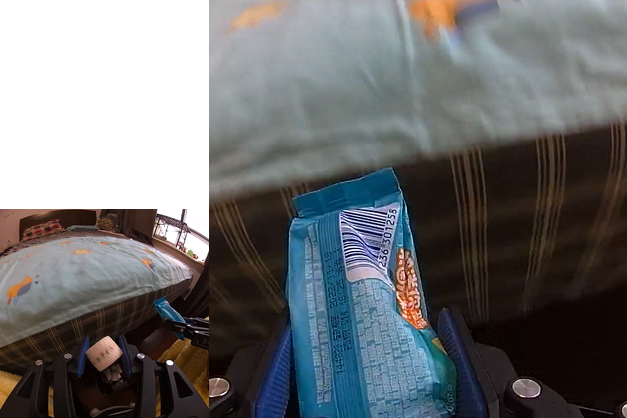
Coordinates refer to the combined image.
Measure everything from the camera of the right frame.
* **sensor-to-blue snack wrapper located at x=368, y=330 distance (m):** 0.094
* **the blue snack wrapper located at x=368, y=330 distance from the surface at x=599, y=235 (m):** 0.167
* **closest to lens, the surface at x=339, y=228 or the surface at x=599, y=235:** surface at x=339, y=228
* **the surface at x=341, y=309 compared to the surface at x=614, y=161, nearer:** surface at x=341, y=309
* **depth reading for the surface at x=598, y=98 (m):** 0.156
